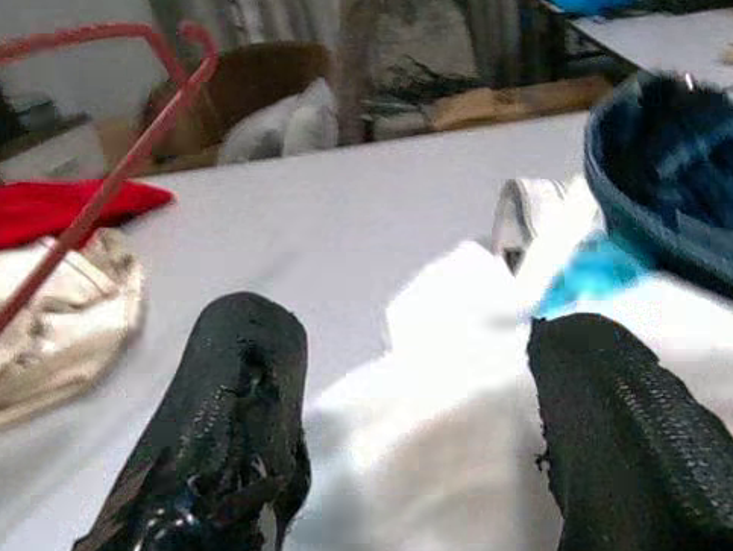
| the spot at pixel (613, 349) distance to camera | 7.7 centimeters. |
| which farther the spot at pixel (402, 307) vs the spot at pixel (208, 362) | The spot at pixel (402, 307). |
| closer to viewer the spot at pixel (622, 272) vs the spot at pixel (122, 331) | The spot at pixel (622, 272). |
